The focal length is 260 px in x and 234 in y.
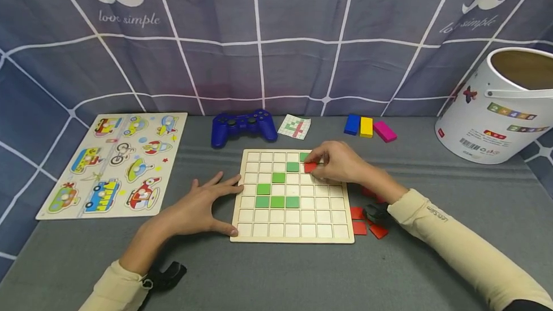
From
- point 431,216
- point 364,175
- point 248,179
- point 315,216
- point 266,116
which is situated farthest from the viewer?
point 266,116

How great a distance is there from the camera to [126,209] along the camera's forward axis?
521 millimetres

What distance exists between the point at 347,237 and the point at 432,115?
0.44 meters

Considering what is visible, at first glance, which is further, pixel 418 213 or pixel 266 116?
pixel 266 116

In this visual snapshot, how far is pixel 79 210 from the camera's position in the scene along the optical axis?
52.4 cm

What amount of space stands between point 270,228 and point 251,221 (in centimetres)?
3.8

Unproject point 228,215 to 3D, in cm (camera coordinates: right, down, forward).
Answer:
(-9.1, 12.5, 50.9)

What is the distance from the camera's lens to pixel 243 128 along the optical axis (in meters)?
0.60

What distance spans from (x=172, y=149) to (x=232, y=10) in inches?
13.82

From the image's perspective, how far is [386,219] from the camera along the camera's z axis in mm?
486

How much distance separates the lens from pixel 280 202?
1.719 ft

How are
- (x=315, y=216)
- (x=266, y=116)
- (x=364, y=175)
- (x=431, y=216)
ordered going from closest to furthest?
(x=431, y=216) → (x=364, y=175) → (x=315, y=216) → (x=266, y=116)

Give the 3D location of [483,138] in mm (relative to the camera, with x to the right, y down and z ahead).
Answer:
(424, -37, 513)

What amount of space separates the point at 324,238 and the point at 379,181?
0.499ft

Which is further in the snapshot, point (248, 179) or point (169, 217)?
point (248, 179)

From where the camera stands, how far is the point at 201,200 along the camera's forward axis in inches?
17.63

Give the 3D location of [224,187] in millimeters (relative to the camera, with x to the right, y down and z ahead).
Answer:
(-96, 65, 496)

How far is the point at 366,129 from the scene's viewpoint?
2.037ft

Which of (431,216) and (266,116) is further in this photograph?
(266,116)

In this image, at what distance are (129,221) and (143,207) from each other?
0.111 ft

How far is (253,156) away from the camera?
0.59m

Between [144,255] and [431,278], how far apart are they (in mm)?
452

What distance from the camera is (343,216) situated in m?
0.50
